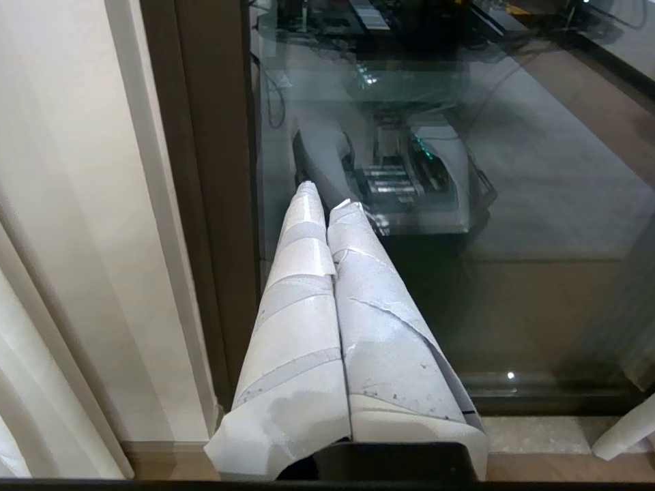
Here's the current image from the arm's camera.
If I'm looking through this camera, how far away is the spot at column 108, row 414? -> The camera is 75.9 cm from the spot at column 108, row 414.
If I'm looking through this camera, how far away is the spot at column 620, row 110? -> The camera is 57.9 cm from the spot at column 620, row 110.
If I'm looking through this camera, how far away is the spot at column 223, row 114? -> The camera is 50.8 cm from the spot at column 223, row 114.
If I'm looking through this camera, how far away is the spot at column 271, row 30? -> The camera is 46.3 cm from the spot at column 271, row 30.
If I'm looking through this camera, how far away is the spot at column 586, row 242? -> The camera is 73.2 cm from the spot at column 586, row 242.
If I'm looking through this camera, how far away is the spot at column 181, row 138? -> The camera is 51.4 cm from the spot at column 181, row 138.
